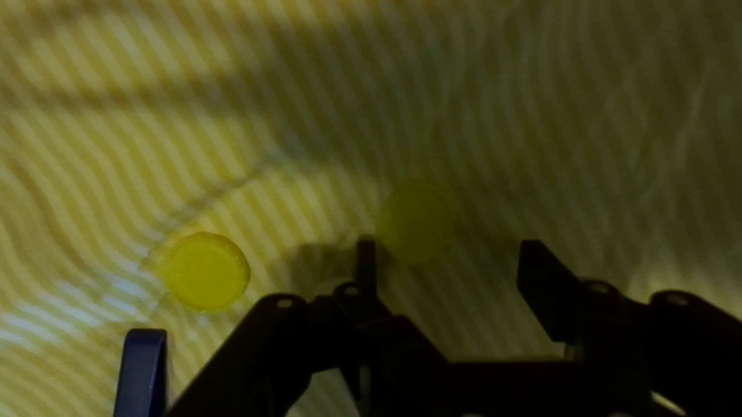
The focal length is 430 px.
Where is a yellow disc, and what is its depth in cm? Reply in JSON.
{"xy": [204, 268], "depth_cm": 16.6}
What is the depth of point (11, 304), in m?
0.161
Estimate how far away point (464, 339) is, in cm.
18.1
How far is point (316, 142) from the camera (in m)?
0.152
